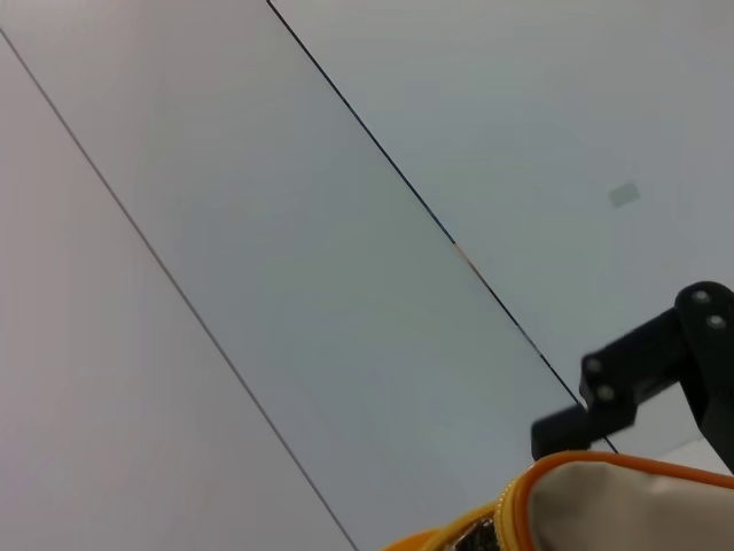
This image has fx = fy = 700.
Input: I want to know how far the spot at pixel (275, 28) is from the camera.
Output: It's about 30.1 inches away.
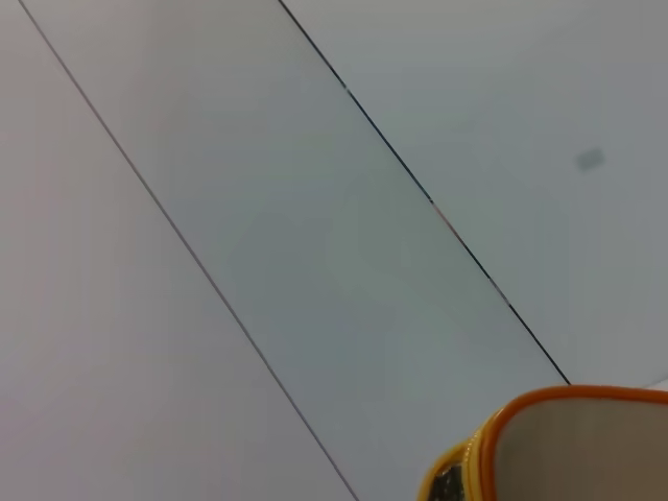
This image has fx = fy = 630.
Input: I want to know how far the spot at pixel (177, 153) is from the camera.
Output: It's about 24.0 inches away.
